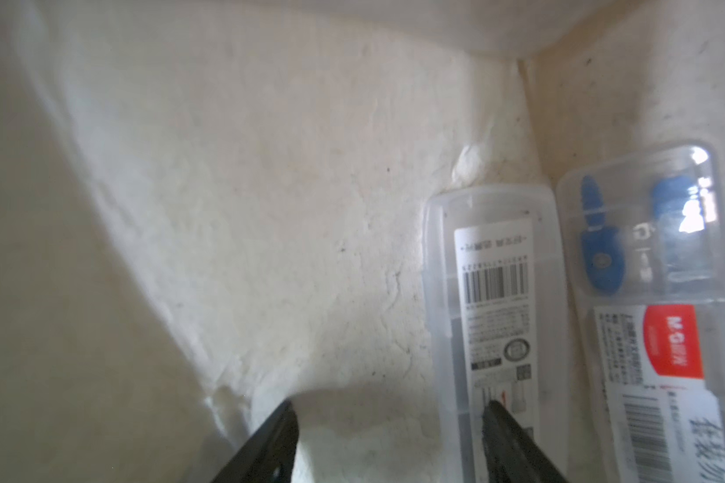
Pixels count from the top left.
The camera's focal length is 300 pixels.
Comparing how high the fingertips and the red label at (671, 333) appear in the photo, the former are lower.
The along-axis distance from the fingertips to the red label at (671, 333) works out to 7 mm.
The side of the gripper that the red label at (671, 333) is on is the right.
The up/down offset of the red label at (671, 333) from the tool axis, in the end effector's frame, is 30 mm up.
